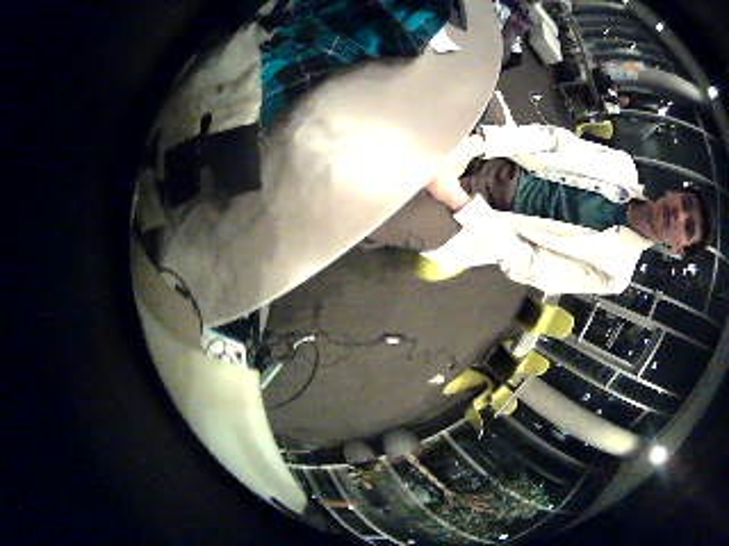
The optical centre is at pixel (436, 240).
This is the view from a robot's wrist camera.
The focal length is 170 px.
What's the camera's distance to point (536, 221), in centimeters? Number only.
Answer: 42
How far away does point (320, 251) sit from the point where this was shot, in centimeters? Number only.
Answer: 14
Tell me the distance from the camera to point (513, 346). Give it in centimeters. Number only.
Answer: 257
What's the camera's distance to point (370, 194), in centimeters? Number only.
Answer: 15
What's the distance from my viewpoint to point (463, 328), in centimeters? Number only.
Answer: 160
Distance of point (554, 171) from the lens, in centimeters? Number only.
Answer: 43
